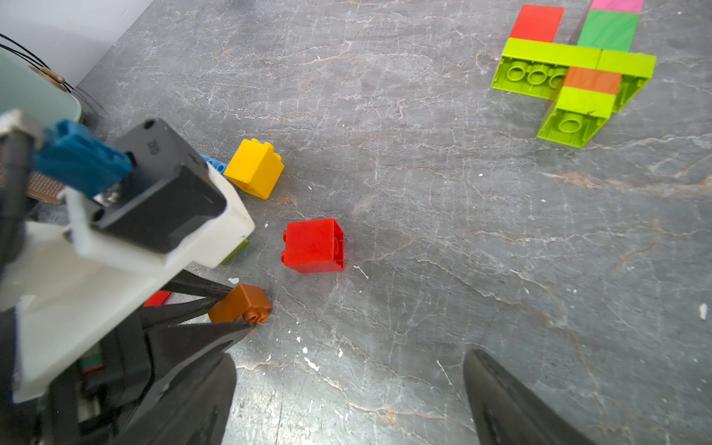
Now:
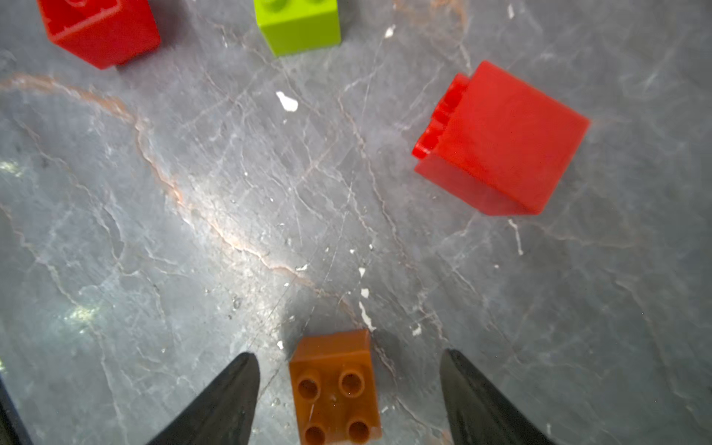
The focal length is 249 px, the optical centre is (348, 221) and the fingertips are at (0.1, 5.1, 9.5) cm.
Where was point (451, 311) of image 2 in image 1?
[351, 330]
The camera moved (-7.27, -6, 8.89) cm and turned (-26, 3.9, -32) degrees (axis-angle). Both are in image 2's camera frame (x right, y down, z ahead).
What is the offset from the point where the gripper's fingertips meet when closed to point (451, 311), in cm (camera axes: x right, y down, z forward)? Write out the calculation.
Same point in image 1: (351, 330)
Lens distortion: small
With the camera's turn undone = (351, 330) rotated by (26, -3.9, 32) degrees = (311, 198)
Parallax in x = 311 − 451 = -140 px
Pixels from centre = 311 − 348 = -37 px
Depth = (focal length × move right − pixels from centre × move ahead) / parallax = (249 × (-7.27) − (-37) × 8.89) / (-140) = (-1810.23 − (-328.93)) / (-140) = -1481.3 / (-140) = 10.6 cm
Right of the camera ≈ 4.4 cm
Down from the camera ≈ 3.6 cm
Offset = (right, down, depth) − fingertips = (4.4, 3.6, 10.6) − (0.1, 5.1, 9.5) = (4.3, -1.5, 1.1) cm
Would the fingertips close on that exact spot? no
